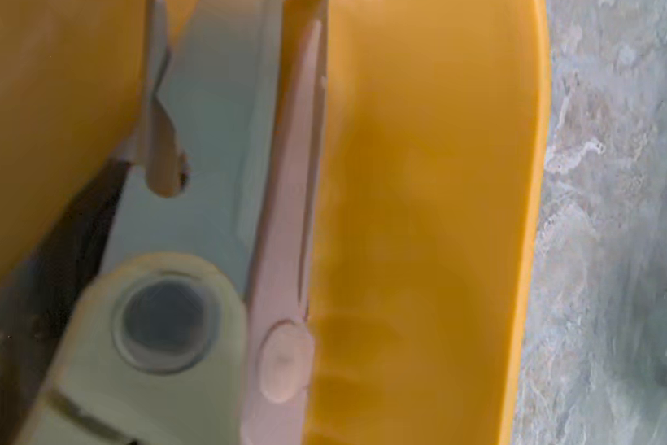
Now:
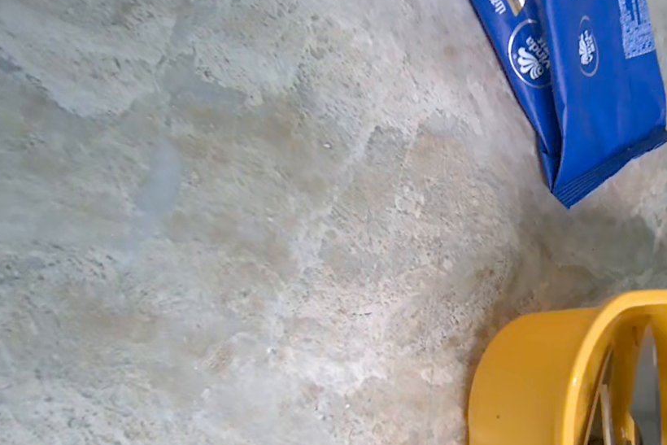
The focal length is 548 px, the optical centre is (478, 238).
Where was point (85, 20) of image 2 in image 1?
out of view
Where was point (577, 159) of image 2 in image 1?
out of view
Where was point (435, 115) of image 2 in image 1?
out of view
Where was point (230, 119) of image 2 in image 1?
out of view
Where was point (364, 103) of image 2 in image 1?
out of view
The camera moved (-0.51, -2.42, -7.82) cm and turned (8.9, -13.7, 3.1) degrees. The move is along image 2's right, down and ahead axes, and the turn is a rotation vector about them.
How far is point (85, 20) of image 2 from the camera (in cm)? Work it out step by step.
In image 1: out of view, so can't triangulate
Depth ≈ 15.3 cm
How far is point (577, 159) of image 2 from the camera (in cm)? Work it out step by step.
In image 1: out of view, so can't triangulate
Depth ≈ 27.7 cm
